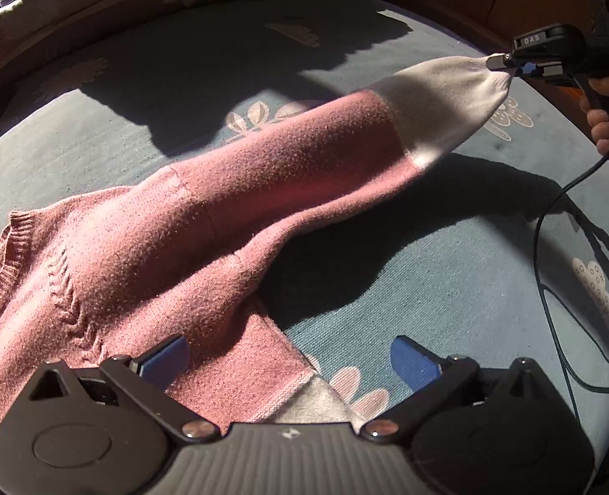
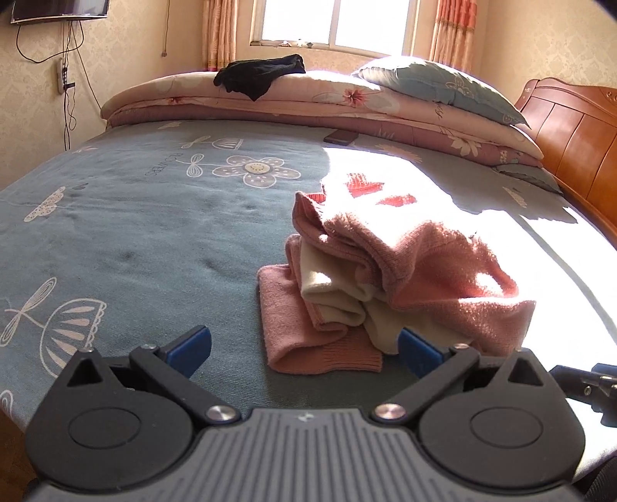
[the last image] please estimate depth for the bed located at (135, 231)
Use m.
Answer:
0.359
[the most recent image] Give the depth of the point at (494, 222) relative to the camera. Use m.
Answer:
0.519
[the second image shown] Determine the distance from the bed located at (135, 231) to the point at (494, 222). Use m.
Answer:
0.669
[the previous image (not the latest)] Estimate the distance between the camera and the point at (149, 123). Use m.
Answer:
0.295
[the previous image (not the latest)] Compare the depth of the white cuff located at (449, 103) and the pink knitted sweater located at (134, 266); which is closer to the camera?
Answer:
pink knitted sweater
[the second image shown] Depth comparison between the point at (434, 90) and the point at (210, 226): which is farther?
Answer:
point at (434, 90)
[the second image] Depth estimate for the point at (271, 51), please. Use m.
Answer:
2.001
